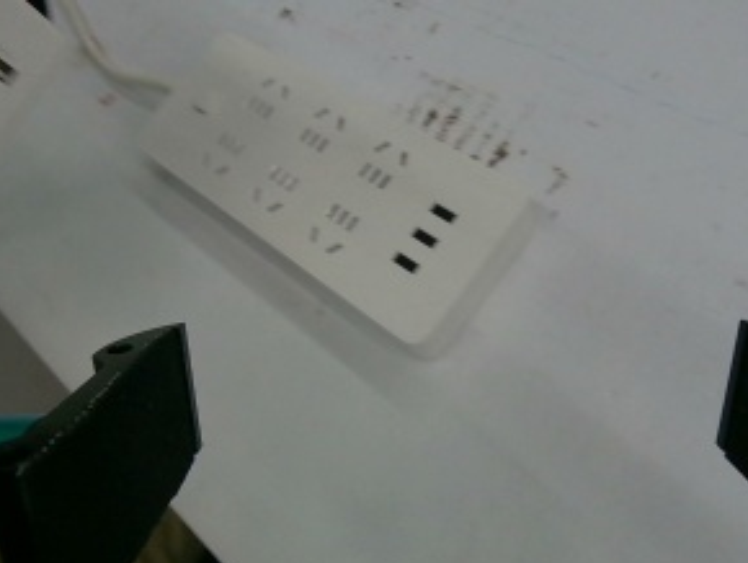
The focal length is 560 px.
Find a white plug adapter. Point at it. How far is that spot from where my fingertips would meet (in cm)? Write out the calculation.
Where the fingertips would meet: pixel (440, 341), depth ≈ 11.2 cm
White plug adapter: pixel (403, 225), depth ≈ 25.3 cm
Ahead = object depth - fingertip depth = 25.3 - 11.2 = 14.1 cm
Right of the fingertips ≈ -0.6 cm
Down from the fingertips ≈ -4.4 cm
Distance = sqrt(ahead^2 + right^2 + down^2) = sqrt(14.1^2 + (-0.6)^2 + (-4.4)^2) = 14.8 cm
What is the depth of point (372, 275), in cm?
25.0
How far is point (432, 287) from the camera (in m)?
0.24
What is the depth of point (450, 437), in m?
0.25
